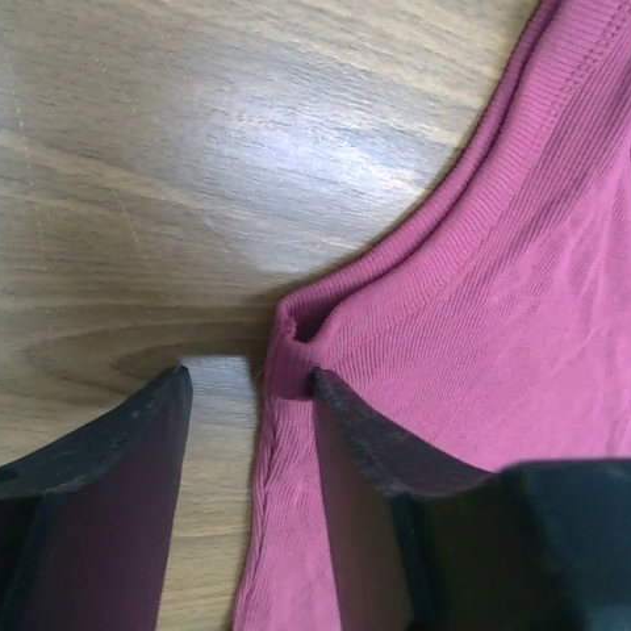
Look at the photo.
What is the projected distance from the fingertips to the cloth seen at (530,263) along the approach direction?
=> 4.6 cm
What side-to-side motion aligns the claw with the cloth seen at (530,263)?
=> 9.7 cm to the right
